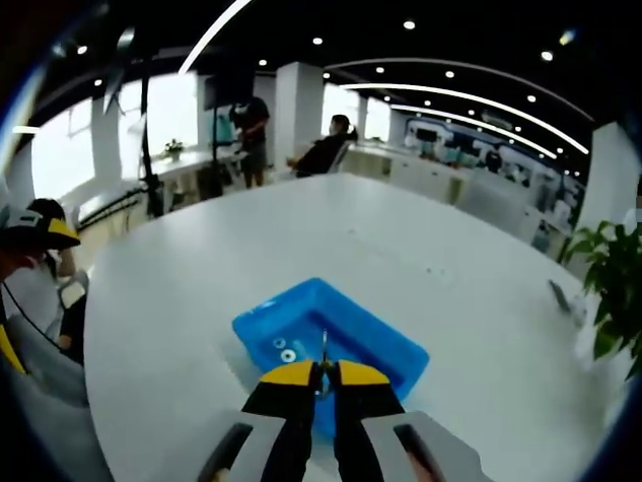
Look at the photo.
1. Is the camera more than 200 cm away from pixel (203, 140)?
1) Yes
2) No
1
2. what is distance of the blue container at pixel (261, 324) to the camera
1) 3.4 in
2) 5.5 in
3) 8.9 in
3
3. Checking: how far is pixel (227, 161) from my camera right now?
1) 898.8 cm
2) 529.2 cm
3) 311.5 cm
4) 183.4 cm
4
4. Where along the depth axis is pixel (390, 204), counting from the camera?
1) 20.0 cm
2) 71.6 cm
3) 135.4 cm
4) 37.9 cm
2
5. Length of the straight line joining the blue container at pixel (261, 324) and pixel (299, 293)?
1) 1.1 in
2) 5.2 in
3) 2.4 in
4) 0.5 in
3
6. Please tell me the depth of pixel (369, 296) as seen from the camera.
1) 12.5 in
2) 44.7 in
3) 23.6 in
1
